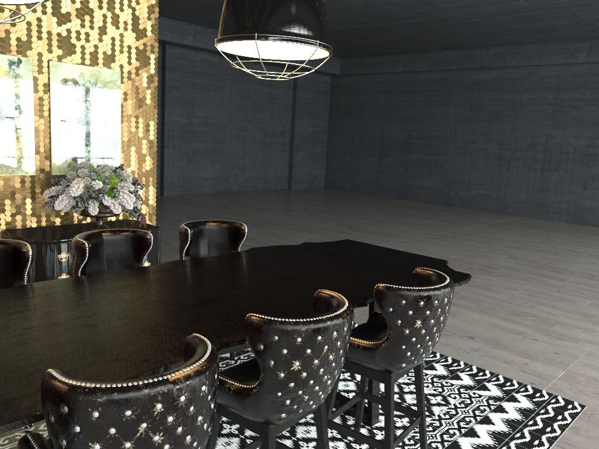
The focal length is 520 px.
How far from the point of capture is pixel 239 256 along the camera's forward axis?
346 centimetres

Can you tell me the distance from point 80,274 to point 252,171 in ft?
42.9

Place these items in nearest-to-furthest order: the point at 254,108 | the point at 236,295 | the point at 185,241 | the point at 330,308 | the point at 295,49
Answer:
the point at 330,308 < the point at 236,295 < the point at 295,49 < the point at 185,241 < the point at 254,108

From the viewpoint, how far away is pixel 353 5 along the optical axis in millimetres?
10202

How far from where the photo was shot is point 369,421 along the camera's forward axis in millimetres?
3189

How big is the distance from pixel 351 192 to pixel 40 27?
43.3ft

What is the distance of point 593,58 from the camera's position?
12.0 metres

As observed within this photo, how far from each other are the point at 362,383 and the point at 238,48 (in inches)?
79.7

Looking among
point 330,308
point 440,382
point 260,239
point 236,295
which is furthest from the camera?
point 260,239

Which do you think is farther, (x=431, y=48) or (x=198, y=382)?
(x=431, y=48)

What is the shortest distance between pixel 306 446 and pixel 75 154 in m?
3.73

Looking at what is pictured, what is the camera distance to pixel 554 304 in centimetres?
595

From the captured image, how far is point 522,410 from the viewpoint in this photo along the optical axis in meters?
3.49

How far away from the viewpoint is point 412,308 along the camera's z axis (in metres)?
2.31

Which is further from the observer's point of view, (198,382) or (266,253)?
(266,253)

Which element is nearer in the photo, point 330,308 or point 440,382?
point 330,308

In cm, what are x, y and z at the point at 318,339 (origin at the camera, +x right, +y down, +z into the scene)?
(7, 43, 185)

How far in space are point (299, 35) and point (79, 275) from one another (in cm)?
180

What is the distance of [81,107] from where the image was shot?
5147 millimetres

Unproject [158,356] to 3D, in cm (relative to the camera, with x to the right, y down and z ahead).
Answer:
(-51, 50, 188)

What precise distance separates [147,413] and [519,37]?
43.1 ft

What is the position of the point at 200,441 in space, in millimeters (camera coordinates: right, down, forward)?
(-287, 642, 1500)

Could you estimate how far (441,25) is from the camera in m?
11.5
